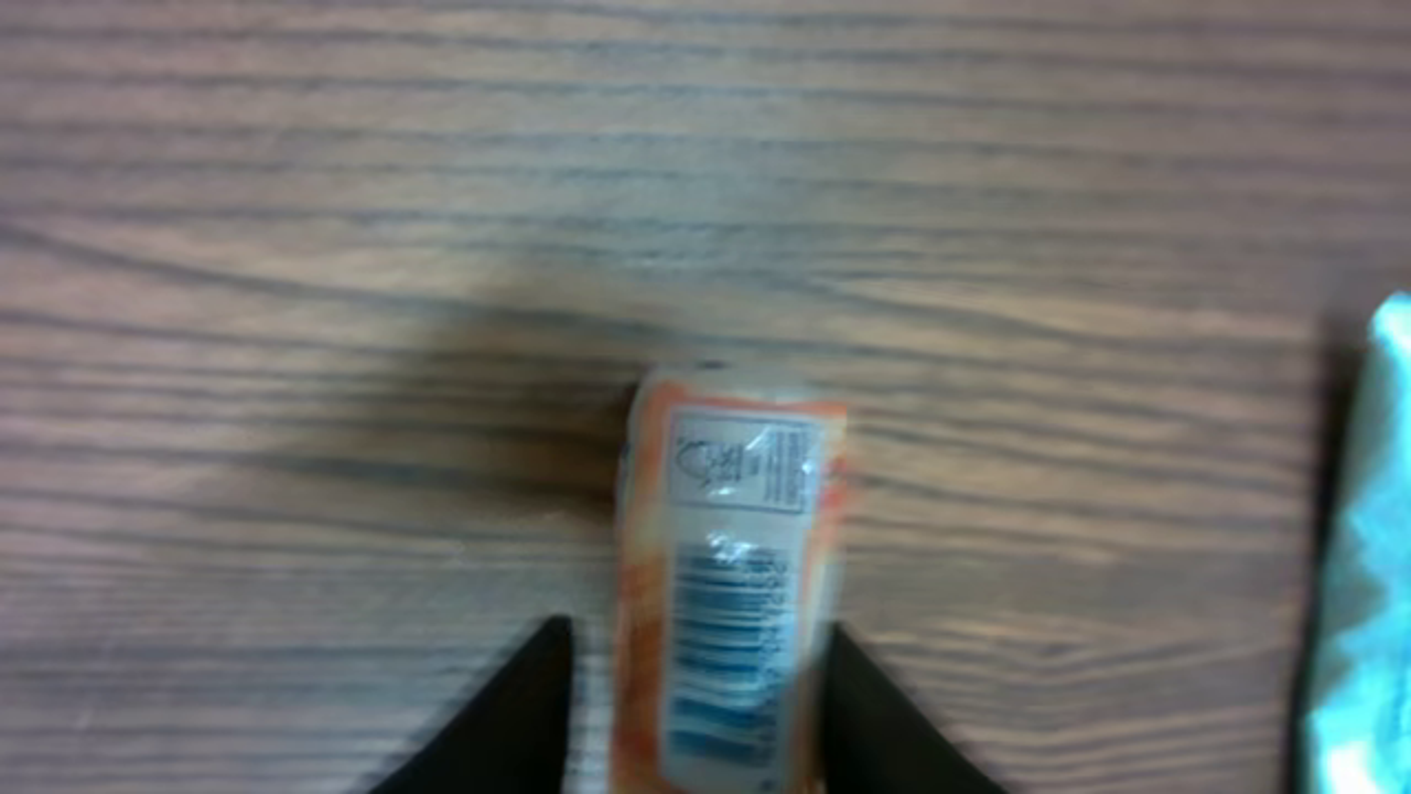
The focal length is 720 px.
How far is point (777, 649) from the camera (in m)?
0.078
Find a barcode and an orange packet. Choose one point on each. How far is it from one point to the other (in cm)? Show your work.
Barcode: at (733, 620), depth ≈ 7.8 cm
Orange packet: at (733, 455), depth ≈ 7.9 cm
Gap in the image plane ≈ 1.8 cm
Depth gap = 7.9 − 7.8 = 0.1 cm
Distance = √(gap in the image plane² + depth gap²) = √(1.8² + 0.1²) = 1.8 cm
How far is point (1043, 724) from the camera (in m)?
0.151
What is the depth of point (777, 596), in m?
0.078
